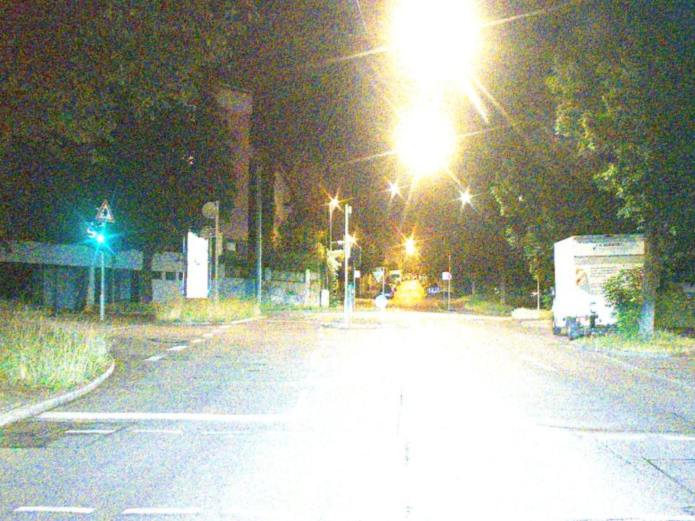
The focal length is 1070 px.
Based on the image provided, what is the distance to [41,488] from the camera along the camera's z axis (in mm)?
8339

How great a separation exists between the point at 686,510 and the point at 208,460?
424 centimetres

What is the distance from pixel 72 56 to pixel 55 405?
705 cm

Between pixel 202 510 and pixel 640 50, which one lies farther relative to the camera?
pixel 640 50

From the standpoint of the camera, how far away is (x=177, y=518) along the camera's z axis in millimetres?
7210

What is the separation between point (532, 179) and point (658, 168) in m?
17.2

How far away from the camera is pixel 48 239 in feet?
164

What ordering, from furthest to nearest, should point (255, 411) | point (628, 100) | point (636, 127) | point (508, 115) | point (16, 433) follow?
1. point (508, 115)
2. point (636, 127)
3. point (628, 100)
4. point (255, 411)
5. point (16, 433)

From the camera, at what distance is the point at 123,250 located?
53.8m

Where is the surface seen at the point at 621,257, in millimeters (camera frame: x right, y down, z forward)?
(8055, -86, 31096)

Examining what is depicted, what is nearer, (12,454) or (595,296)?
(12,454)

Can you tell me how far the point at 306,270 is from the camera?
7347 cm

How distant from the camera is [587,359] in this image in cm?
2396

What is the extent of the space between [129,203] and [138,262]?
14.8 m

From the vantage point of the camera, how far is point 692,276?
60842mm

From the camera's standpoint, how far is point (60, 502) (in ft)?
25.4

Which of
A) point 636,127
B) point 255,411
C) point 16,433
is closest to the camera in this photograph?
point 16,433

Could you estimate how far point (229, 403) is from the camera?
14.4 metres

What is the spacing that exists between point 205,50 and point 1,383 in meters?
9.80

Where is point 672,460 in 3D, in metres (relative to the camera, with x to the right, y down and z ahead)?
(2.96, 1.74, 9.58)

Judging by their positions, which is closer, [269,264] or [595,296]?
[595,296]

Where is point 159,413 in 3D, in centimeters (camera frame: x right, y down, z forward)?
(-224, 175, 1305)

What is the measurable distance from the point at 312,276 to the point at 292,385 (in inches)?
2272
